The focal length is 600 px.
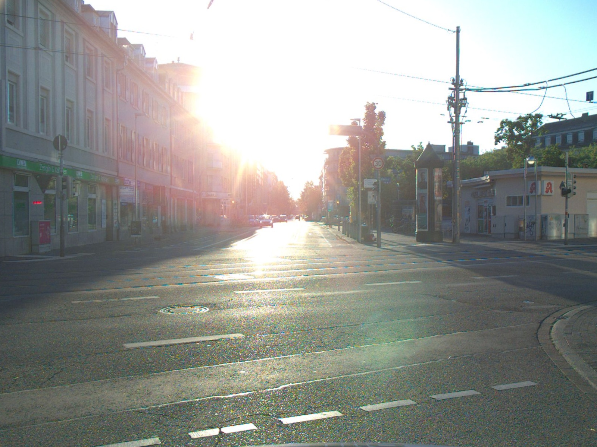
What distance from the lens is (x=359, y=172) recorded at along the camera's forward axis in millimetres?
39126

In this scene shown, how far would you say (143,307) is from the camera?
10.1m

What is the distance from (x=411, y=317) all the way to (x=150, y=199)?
1563 inches

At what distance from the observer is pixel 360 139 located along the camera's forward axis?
3595 cm

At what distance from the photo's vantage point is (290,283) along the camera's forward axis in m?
13.0

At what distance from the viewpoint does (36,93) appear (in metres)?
26.7

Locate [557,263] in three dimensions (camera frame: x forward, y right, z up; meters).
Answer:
(17.01, 7.44, -1.11)

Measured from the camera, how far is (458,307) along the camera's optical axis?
991 cm

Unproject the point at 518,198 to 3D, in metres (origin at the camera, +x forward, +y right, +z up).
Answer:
(36.32, 13.44, 1.46)

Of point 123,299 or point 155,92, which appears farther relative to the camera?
point 155,92

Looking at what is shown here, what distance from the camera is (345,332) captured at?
794cm

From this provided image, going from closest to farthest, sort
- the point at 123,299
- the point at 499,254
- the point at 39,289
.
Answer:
the point at 123,299, the point at 39,289, the point at 499,254

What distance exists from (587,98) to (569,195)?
15.3m

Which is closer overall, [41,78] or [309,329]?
[309,329]

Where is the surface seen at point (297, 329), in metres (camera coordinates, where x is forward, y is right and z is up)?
(8.19, -0.02, -1.37)

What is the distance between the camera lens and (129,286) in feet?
42.9

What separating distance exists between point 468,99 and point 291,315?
25.6 meters

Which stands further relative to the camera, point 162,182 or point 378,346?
point 162,182

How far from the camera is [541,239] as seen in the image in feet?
98.9

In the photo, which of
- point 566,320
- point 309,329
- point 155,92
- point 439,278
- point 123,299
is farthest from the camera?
point 155,92

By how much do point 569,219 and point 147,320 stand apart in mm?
31827

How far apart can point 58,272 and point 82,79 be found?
18.5 metres

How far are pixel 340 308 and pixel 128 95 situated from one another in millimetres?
34293
